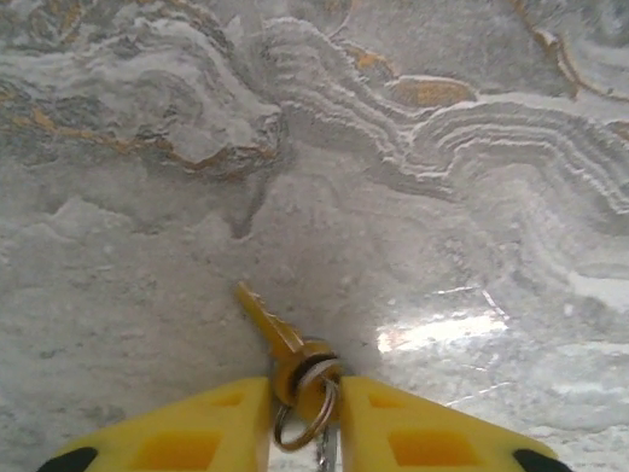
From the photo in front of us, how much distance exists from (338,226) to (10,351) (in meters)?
0.062

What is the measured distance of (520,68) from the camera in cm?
8.8

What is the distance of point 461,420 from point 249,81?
2.48 inches

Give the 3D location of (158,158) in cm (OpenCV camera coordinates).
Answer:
(-2.6, -1.3, 7.7)

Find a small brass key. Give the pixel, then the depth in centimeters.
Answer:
(266, 324), 8.8 centimeters

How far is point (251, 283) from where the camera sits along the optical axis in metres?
0.087

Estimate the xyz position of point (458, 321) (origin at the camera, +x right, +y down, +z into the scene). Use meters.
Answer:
(0.030, 0.018, 0.100)

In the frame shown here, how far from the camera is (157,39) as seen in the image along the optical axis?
2.84 inches

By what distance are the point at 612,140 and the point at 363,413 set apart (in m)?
0.074

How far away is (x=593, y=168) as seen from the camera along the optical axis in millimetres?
98

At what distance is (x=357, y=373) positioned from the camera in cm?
9.7

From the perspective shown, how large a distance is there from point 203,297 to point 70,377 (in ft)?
0.091

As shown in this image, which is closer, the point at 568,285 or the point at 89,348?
the point at 89,348

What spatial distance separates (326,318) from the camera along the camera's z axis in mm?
92

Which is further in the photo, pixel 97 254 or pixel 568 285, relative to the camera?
pixel 568 285

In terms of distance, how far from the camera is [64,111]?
0.235ft

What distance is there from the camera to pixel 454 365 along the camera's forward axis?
0.336 feet
